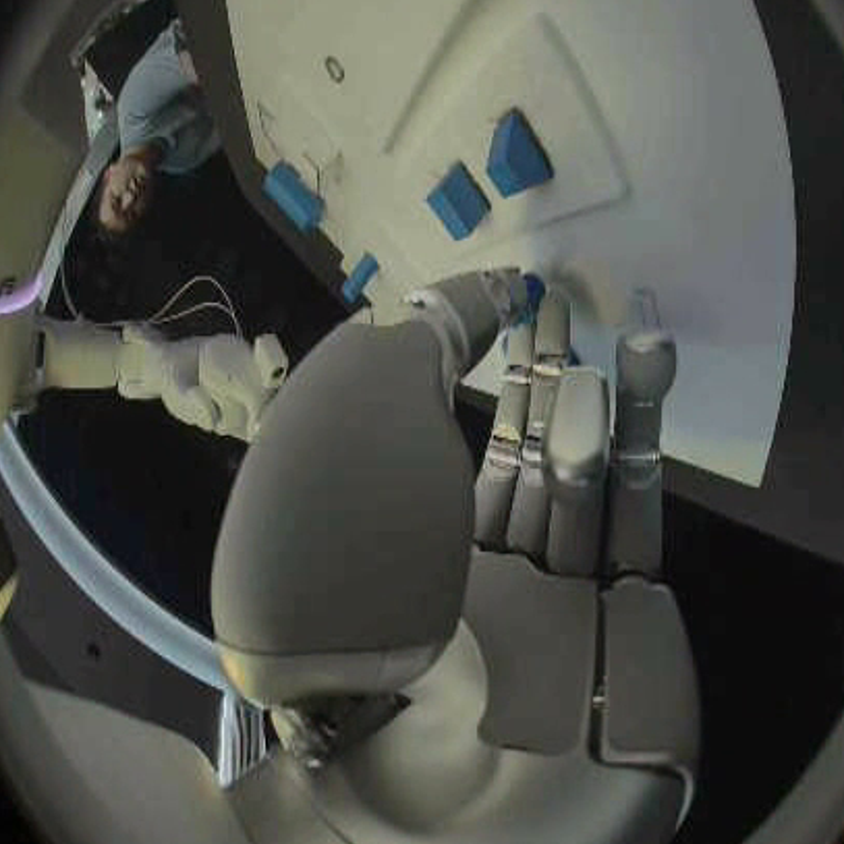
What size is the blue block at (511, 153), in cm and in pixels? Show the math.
True size ≈ 2.0 cm
Edges: (496, 128), (531, 187)
Size in pixels = √((531 - 496)² + (187 - 128)²) = 69 px
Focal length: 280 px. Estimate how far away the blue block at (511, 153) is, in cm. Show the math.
Distance = focal length × true size / size in pixels = 280 × 2.0 / 69 = 8.1 cm
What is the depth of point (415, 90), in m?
0.09
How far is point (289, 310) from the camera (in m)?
0.63
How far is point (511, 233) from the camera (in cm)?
11.8
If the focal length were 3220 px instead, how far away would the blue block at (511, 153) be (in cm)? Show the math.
Distance = focal length × true size / size in pixels = 3220 × 2.0 / 69 = 93.3 cm
